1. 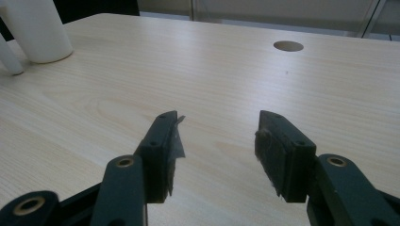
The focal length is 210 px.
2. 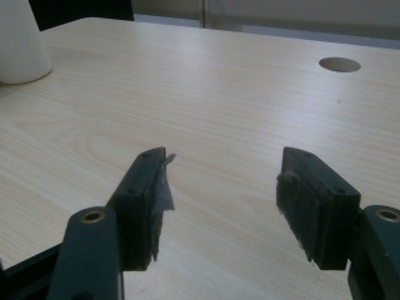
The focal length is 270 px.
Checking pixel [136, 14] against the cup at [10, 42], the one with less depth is the cup at [10, 42].
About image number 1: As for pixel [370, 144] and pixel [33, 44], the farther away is pixel [33, 44].
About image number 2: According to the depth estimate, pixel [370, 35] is 131 cm from the camera.
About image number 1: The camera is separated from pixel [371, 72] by 27 cm.
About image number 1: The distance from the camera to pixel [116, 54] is 36 cm.
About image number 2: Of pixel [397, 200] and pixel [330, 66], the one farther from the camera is pixel [330, 66].
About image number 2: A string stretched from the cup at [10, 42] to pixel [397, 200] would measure 41 cm.
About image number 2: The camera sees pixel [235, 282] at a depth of 14 cm.
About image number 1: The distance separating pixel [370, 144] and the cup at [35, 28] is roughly 44 cm.
